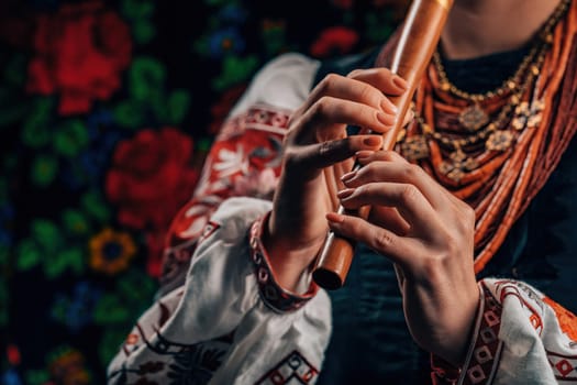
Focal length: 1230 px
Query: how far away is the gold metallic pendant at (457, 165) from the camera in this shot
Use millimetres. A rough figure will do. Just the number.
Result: 908
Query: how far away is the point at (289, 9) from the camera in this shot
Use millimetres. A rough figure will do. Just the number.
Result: 1307
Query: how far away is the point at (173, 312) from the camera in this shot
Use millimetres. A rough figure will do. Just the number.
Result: 940
